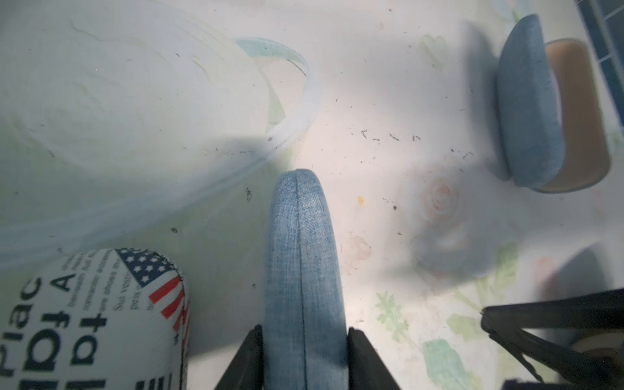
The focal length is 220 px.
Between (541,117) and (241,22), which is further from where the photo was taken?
(541,117)

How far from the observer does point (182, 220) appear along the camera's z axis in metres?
0.126

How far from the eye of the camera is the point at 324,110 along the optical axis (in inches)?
6.70

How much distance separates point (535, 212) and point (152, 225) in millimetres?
356

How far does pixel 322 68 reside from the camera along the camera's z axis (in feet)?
0.579

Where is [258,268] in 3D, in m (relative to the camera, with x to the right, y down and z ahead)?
(-0.029, 0.036, 0.135)

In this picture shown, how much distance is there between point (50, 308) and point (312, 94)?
17.6cm

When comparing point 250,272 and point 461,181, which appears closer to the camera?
point 250,272

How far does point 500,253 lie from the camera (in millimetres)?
209

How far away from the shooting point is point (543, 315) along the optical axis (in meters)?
0.118

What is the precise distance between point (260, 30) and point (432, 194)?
18.7 cm

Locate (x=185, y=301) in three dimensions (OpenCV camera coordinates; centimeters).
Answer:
(-5.7, 4.1, 10.3)

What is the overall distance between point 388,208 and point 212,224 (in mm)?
129

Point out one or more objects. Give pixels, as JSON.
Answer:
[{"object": "light-blue fabric glasses case", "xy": [301, 242]}]

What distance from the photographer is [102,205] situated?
115 millimetres

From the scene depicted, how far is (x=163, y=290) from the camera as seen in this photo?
0.093 metres

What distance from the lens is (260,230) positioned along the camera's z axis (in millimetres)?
139

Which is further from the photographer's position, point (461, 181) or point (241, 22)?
point (461, 181)
